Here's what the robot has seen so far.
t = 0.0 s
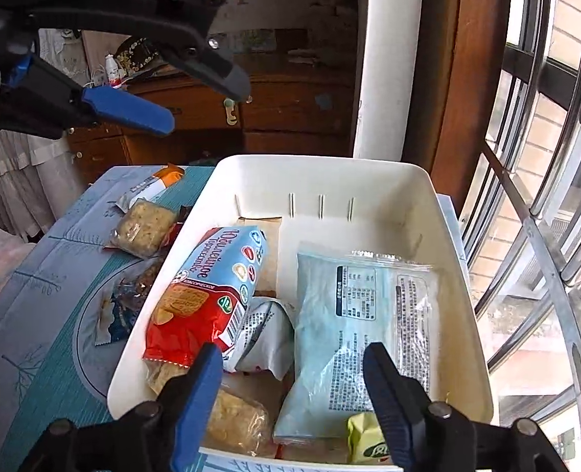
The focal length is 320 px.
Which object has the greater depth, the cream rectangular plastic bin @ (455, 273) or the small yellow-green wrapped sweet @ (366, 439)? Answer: The cream rectangular plastic bin.
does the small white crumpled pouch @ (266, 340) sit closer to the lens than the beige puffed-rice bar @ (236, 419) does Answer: No.
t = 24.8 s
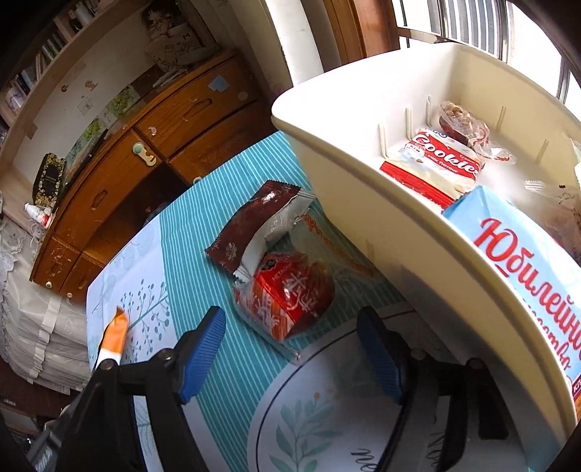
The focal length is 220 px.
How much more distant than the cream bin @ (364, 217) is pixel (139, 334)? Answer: 3.2 inches.
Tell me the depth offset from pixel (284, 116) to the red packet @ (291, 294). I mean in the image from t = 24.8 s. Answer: 1.3 inches.
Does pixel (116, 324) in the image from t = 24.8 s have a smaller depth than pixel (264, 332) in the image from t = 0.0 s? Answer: Yes.
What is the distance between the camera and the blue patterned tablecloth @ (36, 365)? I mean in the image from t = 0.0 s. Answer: 10.0 inches.
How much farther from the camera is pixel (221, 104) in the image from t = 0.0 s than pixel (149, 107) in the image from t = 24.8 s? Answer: 19.3 inches.
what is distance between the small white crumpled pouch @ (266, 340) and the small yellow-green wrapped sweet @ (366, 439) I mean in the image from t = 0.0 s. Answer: 4.4 inches.
